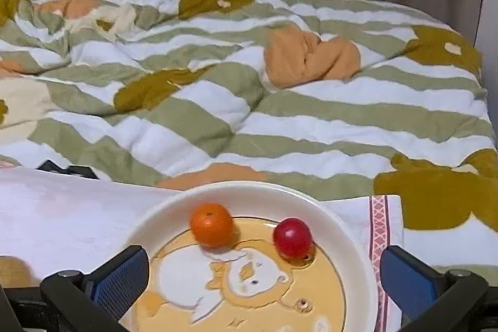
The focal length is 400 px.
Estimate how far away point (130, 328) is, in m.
0.27
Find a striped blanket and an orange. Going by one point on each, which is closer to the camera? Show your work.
Striped blanket: at (160, 80), depth ~ 80.0 cm
Orange: at (213, 227), depth ~ 31.2 cm
Comparison: 31.2 < 80.0
Answer: orange
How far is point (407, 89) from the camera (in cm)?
77.8
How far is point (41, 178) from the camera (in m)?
0.41
